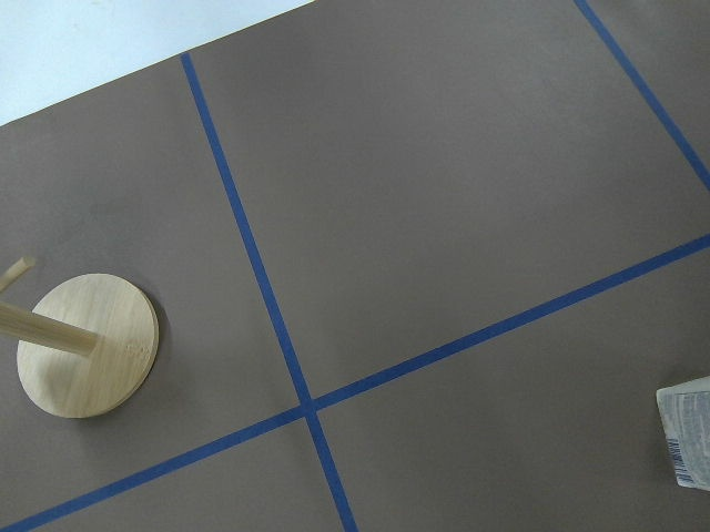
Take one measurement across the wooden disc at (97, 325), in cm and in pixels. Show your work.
Physical size ≈ 12.6 cm
Edges: (59, 414), (118, 277)
Size in the image = √((118 − 59)² + (414 − 277)²) = 149 px
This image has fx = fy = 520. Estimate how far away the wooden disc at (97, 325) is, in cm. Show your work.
Distance = focal length × physical size ÷ size in the image = 520 × 12.6 ÷ 149 = 44.0 cm
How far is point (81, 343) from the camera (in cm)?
43.4
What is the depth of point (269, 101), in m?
0.524
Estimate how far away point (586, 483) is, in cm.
39.3
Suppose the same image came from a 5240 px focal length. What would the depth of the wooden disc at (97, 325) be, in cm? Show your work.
Distance = focal length × physical size ÷ size in the image = 5240 × 12.6 ÷ 149 = 443.1 cm
